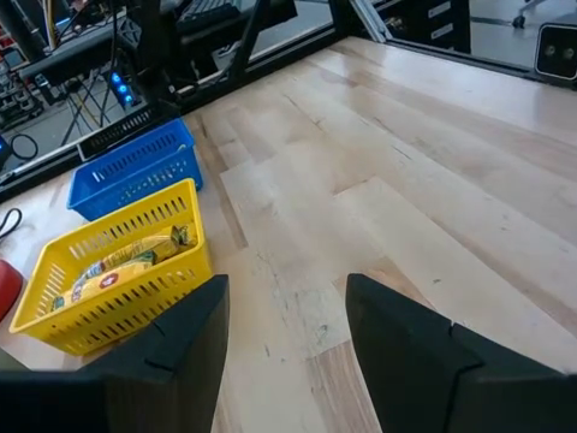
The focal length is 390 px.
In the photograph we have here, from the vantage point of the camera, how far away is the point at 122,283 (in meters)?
0.26

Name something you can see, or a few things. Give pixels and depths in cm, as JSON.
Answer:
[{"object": "yellow packets", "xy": [126, 260], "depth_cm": 30.6}, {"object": "yellow basket", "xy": [118, 295], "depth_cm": 26.8}]

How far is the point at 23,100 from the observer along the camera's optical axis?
4960mm

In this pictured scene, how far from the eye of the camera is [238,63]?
0.68 meters

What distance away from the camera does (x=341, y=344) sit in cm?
23.7

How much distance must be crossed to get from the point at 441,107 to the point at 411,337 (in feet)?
1.30

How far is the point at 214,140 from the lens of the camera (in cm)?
55.3

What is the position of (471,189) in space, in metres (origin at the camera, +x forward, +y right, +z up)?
(0.310, 0.139, 0.021)

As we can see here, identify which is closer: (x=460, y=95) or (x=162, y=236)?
(x=162, y=236)

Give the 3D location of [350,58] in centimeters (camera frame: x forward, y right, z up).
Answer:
(63.1, 9.7, 25.1)

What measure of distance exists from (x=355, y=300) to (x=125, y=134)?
651mm

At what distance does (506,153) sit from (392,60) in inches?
11.34

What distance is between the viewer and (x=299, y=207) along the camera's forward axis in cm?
36.1

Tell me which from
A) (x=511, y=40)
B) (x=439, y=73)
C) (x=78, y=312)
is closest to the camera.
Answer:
(x=78, y=312)

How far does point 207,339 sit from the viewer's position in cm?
7.5

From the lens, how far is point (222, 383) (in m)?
0.24

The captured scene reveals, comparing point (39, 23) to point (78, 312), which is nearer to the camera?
point (78, 312)

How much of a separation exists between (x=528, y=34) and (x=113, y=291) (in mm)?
2823
